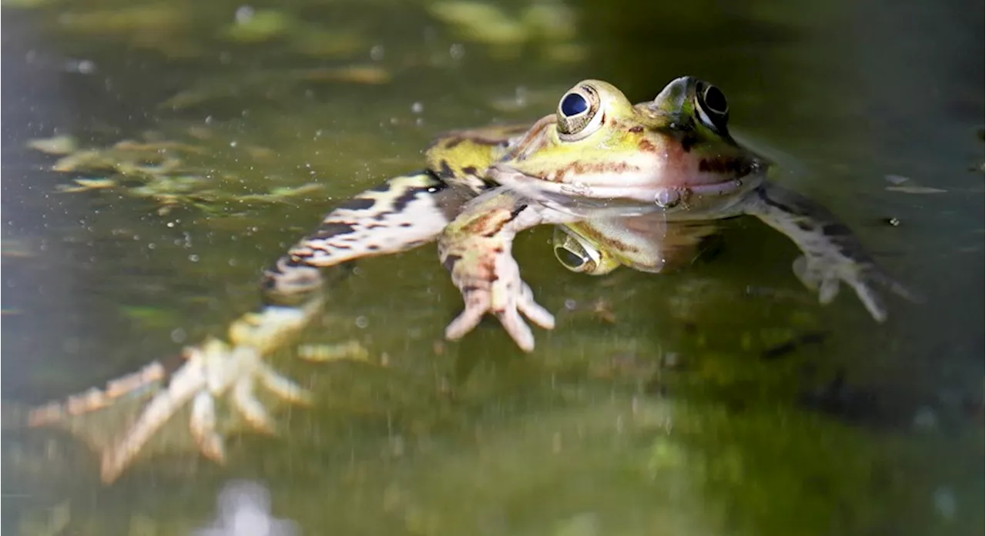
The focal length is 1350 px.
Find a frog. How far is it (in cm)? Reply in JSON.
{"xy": [477, 224], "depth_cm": 16.3}
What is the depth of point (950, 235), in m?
0.163
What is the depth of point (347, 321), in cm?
14.8
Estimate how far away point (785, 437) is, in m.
0.128
